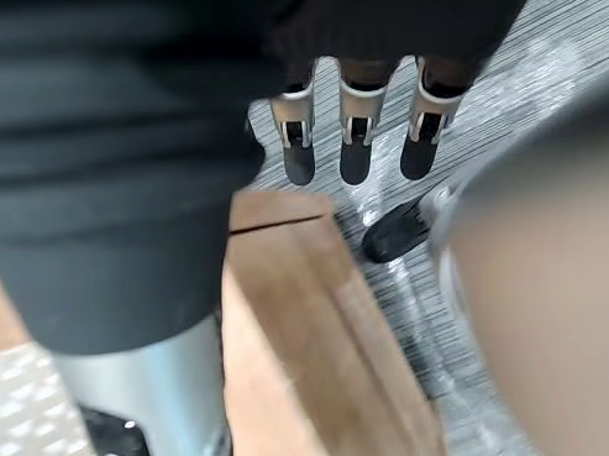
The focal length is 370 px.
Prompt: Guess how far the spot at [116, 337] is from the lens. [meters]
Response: 0.066 m

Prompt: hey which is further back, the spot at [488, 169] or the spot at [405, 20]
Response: The spot at [488, 169]

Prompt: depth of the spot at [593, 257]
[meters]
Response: 0.075 m

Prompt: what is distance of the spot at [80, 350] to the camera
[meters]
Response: 0.066 m

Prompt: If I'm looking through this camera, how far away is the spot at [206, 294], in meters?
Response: 0.072 m

